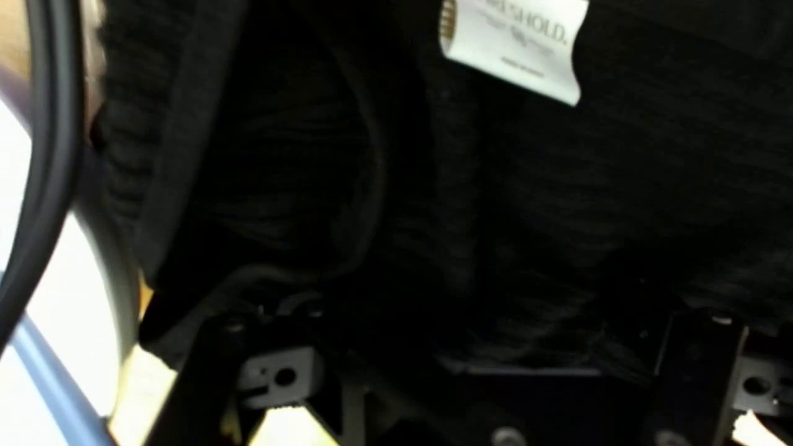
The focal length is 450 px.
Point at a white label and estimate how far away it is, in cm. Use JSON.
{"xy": [521, 52], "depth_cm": 12.2}
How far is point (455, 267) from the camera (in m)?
0.142
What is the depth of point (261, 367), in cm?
10.8
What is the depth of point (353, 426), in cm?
10.0
